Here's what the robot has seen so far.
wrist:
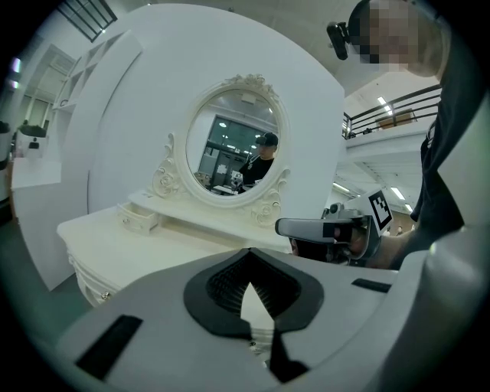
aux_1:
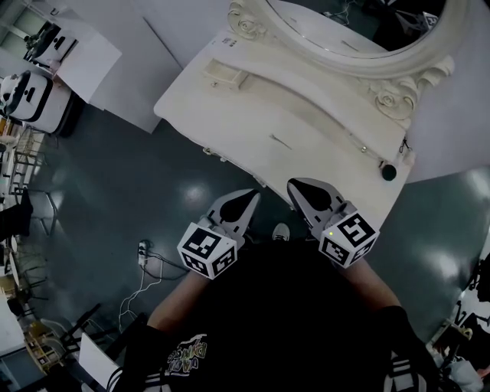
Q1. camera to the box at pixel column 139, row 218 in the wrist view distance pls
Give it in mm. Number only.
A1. 322

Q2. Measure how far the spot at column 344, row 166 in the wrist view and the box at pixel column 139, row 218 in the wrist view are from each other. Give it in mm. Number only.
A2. 4031

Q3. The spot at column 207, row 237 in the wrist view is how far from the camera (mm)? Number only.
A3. 507

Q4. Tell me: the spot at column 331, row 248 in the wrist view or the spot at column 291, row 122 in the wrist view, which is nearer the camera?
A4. spot at column 331, row 248 in the wrist view

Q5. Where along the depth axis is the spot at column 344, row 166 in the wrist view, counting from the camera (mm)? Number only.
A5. 2666

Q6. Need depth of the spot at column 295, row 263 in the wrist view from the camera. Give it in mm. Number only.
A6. 76

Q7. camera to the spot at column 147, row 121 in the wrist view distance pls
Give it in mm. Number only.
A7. 465

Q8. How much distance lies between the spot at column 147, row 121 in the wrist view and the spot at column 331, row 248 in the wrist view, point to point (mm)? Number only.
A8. 906

